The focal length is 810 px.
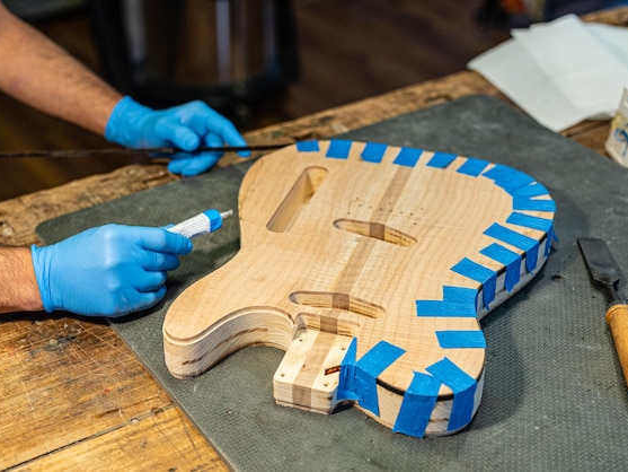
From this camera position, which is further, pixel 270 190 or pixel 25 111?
pixel 25 111

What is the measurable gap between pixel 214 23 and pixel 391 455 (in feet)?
7.48

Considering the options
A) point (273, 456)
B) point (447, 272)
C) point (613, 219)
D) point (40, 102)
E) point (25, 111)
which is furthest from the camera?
point (25, 111)

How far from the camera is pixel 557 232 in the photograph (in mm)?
1237

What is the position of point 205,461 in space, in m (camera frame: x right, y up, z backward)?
(-0.12, -0.25, -0.89)

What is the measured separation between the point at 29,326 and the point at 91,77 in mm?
656

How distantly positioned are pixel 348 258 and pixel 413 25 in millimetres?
2822

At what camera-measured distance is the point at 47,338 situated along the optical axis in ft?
3.48

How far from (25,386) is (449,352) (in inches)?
20.2

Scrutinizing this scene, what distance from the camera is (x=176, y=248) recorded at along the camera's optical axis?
1089 mm

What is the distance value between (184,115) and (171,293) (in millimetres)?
426

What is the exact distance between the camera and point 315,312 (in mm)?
981

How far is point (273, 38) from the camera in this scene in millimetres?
3035

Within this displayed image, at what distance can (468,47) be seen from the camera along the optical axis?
3.43m

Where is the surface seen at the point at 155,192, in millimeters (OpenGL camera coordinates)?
(-264, 72, -1338)

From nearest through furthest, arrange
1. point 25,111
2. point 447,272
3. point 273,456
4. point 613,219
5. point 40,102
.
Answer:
1. point 273,456
2. point 447,272
3. point 613,219
4. point 40,102
5. point 25,111

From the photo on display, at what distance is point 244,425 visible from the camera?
91 centimetres

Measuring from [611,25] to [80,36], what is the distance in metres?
2.53

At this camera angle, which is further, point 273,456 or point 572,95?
point 572,95

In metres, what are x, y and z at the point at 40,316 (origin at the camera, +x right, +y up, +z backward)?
(-0.37, -0.11, -1.09)

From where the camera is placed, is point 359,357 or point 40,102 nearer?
point 359,357

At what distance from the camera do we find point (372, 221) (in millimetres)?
1141

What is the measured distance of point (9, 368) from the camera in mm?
1010
